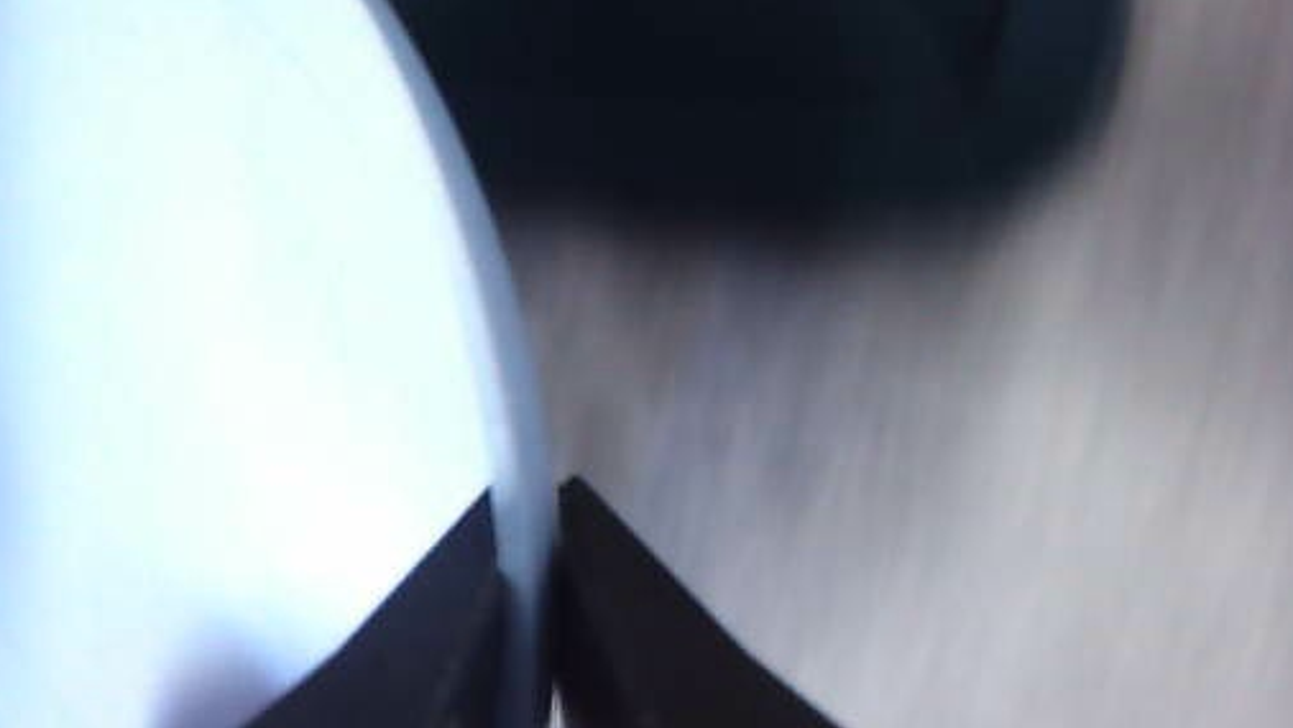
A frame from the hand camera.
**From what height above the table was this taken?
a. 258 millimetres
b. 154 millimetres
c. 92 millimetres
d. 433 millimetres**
b

